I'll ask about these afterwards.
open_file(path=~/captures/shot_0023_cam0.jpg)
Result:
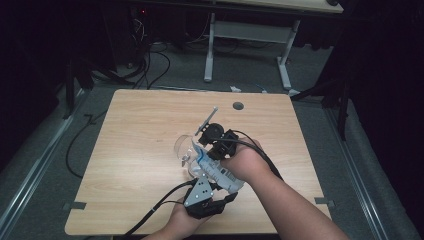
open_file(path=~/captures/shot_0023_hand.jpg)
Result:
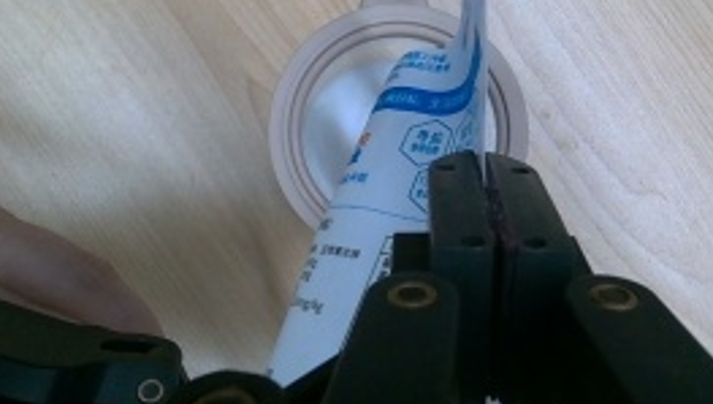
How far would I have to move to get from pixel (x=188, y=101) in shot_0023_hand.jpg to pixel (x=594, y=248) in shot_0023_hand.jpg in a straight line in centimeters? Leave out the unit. 19.9
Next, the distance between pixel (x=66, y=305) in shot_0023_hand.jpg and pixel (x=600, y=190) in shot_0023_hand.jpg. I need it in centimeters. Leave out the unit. 21.9
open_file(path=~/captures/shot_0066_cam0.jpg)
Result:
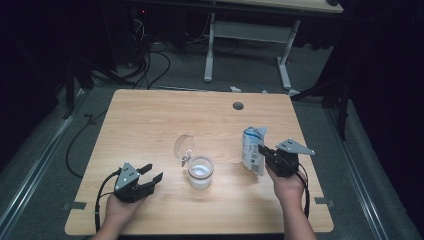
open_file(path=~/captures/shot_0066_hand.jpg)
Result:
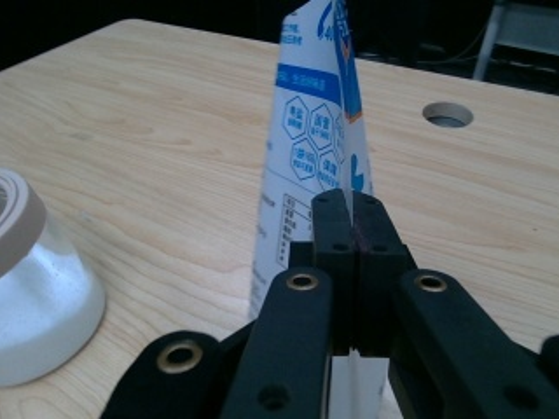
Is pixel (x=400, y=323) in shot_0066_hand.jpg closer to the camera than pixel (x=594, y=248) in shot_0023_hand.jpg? Yes
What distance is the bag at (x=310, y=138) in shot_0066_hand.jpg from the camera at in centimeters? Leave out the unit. 13.2
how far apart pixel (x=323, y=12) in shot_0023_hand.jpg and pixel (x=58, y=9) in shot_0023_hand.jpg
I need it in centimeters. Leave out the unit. 11.7
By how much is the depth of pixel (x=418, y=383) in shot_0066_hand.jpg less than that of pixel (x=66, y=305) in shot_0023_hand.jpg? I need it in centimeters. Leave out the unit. 11.3
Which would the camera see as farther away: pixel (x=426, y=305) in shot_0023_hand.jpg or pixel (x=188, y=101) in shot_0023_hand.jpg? pixel (x=188, y=101) in shot_0023_hand.jpg
